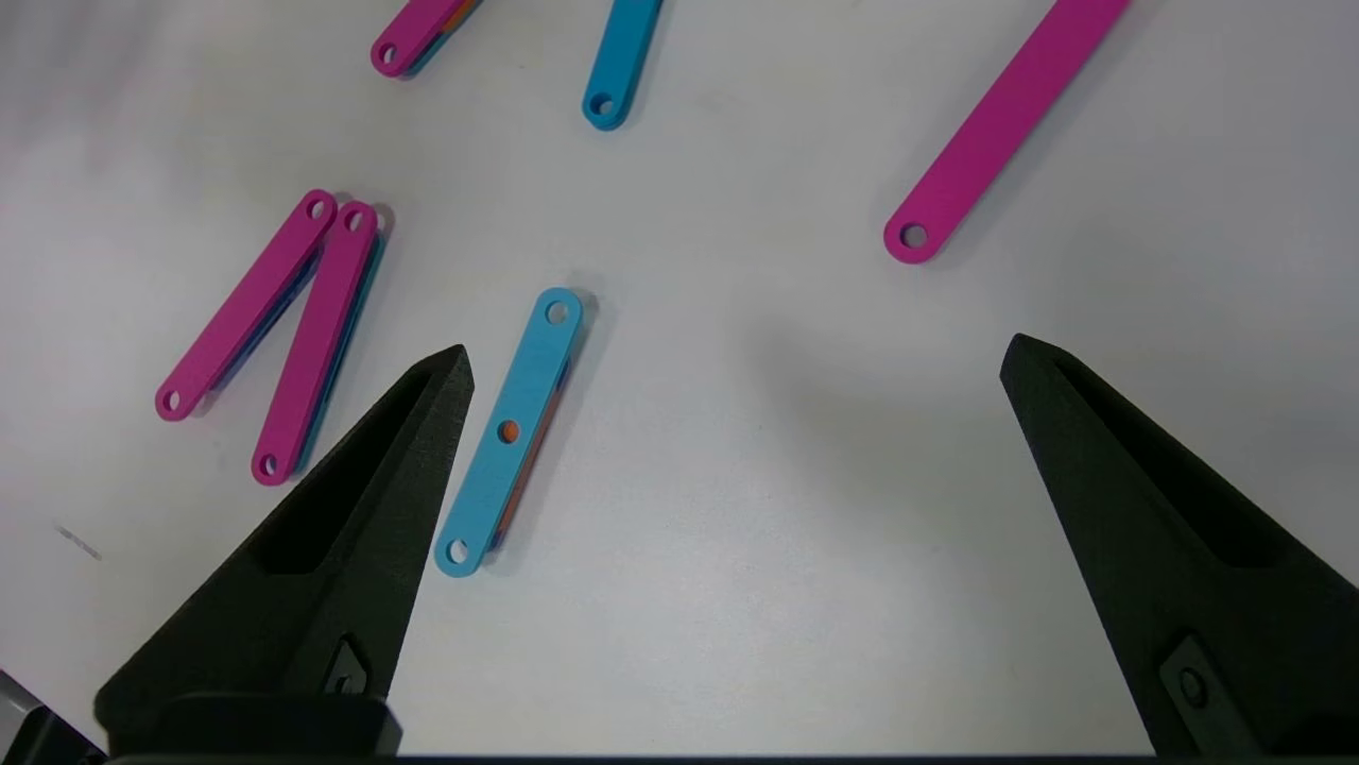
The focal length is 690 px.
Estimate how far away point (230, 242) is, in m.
0.33
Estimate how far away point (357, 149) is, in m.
0.32
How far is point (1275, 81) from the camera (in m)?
0.23
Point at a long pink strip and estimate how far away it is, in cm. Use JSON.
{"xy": [346, 253], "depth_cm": 29.7}
